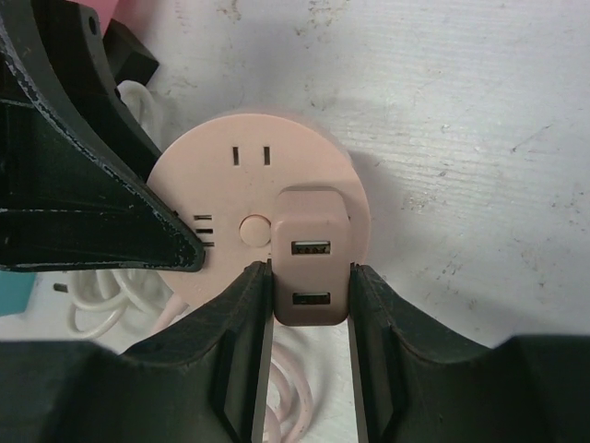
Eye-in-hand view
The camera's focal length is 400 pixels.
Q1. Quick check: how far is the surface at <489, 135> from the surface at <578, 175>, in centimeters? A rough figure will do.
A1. 5 cm

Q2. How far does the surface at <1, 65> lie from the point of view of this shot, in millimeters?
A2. 137 mm

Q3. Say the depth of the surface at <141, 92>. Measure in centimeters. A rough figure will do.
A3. 28 cm

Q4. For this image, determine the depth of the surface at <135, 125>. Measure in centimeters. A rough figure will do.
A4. 20 cm

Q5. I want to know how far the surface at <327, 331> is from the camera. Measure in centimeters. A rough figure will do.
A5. 24 cm

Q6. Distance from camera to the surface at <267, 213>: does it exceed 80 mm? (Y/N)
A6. Y

